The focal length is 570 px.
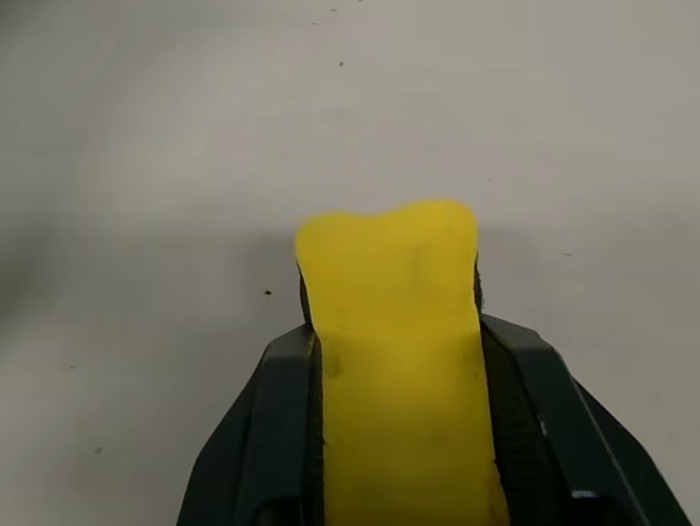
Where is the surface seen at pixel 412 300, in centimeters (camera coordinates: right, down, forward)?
(1.1, 0.6, 9.6)

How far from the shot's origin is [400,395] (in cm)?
8.6

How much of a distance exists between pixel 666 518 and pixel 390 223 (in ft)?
0.211

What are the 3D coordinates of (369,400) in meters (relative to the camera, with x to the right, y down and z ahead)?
(0.003, 0.021, 0.085)

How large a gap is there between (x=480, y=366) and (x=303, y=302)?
0.111ft

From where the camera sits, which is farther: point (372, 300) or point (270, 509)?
point (372, 300)

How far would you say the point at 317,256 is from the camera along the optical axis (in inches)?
4.02

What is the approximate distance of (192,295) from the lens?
0.120 m

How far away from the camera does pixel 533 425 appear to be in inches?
2.67

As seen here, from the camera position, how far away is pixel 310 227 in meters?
0.107

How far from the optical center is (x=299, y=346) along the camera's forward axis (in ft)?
0.273

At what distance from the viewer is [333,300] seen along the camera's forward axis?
0.096 metres

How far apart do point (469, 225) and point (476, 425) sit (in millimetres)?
39

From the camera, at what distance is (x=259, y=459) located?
63 mm

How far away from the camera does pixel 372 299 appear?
9.6cm

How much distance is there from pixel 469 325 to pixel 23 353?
0.088 metres

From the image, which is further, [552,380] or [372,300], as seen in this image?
[372,300]

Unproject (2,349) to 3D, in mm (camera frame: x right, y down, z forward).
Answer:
(-70, 17, 111)
